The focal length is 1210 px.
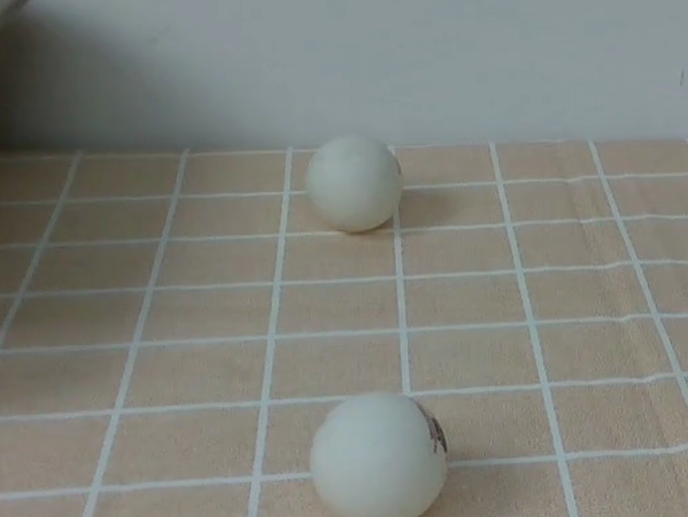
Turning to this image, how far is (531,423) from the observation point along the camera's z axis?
1.294 ft

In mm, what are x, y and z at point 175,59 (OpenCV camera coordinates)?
(-75, -90, 581)

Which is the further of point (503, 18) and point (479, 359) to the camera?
point (503, 18)

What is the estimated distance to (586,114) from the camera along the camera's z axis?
579mm

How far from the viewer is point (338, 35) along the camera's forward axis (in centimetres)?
56.9

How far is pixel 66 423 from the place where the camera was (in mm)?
413

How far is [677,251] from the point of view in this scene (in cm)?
48.6

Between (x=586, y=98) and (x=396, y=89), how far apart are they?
9.0 centimetres

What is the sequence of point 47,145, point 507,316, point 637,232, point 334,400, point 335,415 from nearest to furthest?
1. point 335,415
2. point 334,400
3. point 507,316
4. point 637,232
5. point 47,145

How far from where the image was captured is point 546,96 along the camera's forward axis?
57.6 cm

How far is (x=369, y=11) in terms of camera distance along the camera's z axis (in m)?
0.56

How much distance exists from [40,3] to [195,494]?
282 mm

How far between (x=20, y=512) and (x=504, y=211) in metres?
0.24

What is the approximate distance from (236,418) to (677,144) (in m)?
0.28

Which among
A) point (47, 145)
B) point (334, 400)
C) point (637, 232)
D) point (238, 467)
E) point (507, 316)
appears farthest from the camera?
point (47, 145)

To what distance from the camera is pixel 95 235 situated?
52.5cm

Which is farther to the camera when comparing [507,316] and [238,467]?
[507,316]

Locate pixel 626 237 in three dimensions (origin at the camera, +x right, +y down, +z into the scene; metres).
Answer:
(0.117, -0.009, 0.498)

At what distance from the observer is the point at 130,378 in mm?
432

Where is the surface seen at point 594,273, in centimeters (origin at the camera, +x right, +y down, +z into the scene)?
(9.9, 0.5, 47.6)

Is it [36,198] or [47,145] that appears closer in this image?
[36,198]

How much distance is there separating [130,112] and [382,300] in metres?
0.19

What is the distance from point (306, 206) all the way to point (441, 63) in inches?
3.85
